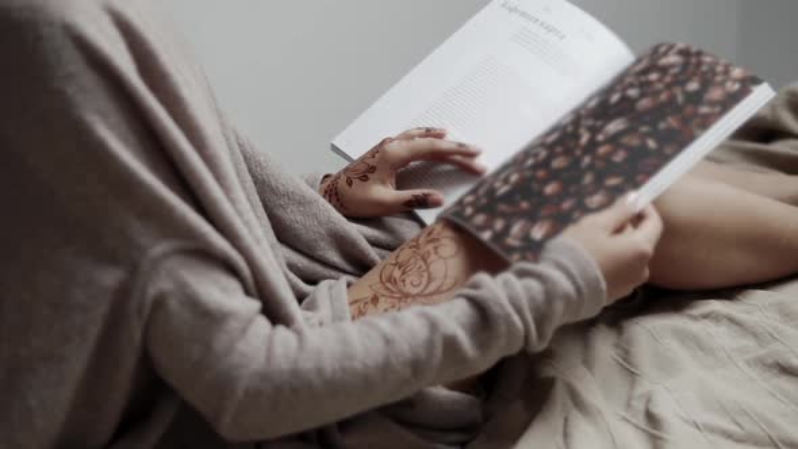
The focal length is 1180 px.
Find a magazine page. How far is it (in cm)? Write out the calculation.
Position in the image: (612, 148)
Endpoints: (471, 231), (747, 72)
Apparent span = sqrt((747 - 471)^2 + (231 - 72)^2) = 319 px
Physical span: about 24.0 cm
Depth = focal length * physical span / apparent span = 1180 * 24.0 / 319 = 88.8 cm
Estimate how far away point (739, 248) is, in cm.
98.6
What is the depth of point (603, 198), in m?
0.86
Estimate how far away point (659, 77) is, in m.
0.92
